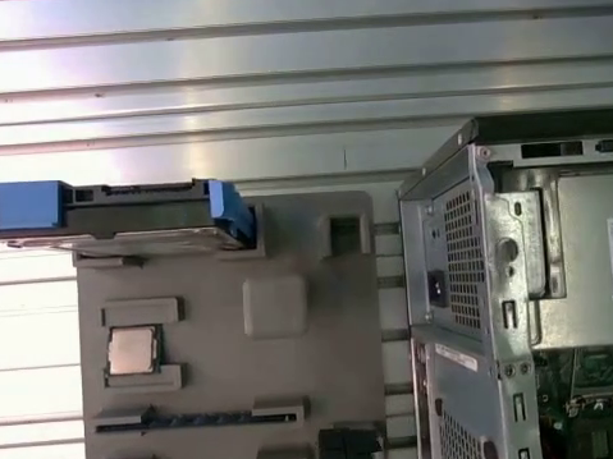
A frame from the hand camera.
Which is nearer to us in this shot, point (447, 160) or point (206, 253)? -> Point (447, 160).
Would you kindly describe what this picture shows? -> A grey fixture tray holding computer parts, including a small processor chip and a dark part with blue ends, sits beside an open metal computer case on a ridged metallic surface.
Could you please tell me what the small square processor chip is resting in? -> The grey fixture tray
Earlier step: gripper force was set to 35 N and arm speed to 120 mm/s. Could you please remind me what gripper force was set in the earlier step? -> The gripper force was set to 35 N.
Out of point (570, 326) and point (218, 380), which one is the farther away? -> Point (218, 380).
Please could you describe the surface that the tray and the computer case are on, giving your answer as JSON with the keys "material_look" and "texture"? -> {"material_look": "silvery metal", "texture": "ridged with parallel grooves"}
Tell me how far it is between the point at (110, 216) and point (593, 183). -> 21.3 centimetres.
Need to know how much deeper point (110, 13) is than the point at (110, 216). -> 17.2 centimetres.
